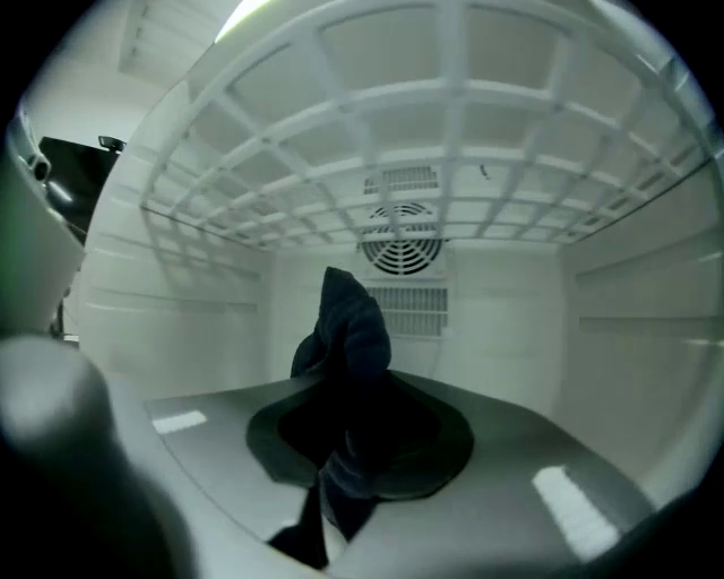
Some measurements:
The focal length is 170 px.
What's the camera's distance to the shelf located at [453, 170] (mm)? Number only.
66
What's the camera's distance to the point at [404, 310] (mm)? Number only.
170
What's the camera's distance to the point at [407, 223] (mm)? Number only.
124
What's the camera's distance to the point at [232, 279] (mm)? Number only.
166
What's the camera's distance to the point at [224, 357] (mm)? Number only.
150
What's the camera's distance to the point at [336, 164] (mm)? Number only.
74
